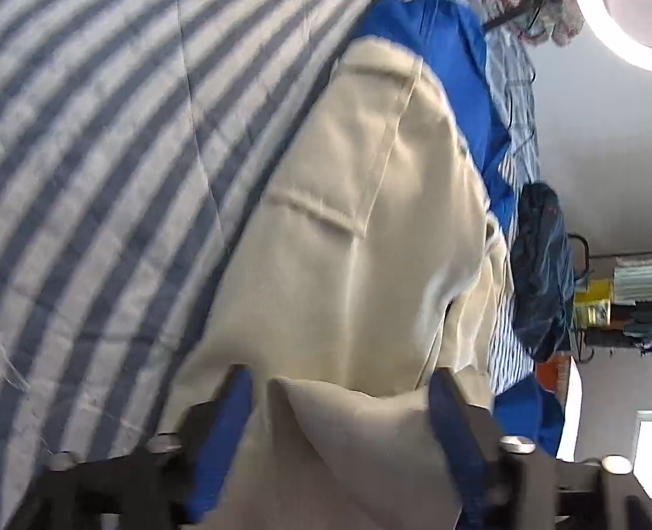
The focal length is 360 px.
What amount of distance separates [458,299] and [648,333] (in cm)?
255.3

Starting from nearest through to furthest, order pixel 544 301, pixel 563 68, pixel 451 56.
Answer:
pixel 451 56 → pixel 544 301 → pixel 563 68

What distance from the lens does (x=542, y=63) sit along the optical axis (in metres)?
1.281

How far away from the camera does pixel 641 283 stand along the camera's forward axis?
1.672m

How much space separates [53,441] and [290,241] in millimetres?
133

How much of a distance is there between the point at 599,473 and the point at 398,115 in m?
0.206

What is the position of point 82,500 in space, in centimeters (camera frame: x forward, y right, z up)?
(5.1, -5.1, -4.8)

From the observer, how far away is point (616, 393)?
96.84 inches

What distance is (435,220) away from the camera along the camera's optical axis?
220mm

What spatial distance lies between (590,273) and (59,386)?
8.676 feet

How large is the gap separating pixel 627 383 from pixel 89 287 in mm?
3869

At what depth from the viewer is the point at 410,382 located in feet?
0.698

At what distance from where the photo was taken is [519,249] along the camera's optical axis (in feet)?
1.750

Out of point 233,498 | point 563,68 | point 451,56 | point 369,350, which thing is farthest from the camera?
point 563,68

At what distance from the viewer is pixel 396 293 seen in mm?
210

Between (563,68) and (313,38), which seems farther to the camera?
(563,68)

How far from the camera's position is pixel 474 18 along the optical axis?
1.229ft

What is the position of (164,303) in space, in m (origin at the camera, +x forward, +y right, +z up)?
(0.141, -0.067, -0.015)

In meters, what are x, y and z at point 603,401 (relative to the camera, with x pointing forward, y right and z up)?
(2.515, 2.623, -1.258)

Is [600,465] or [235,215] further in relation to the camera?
[235,215]

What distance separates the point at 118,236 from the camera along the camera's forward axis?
0.127 meters

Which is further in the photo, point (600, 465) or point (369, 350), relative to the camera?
point (369, 350)

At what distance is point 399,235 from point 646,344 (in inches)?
107.63
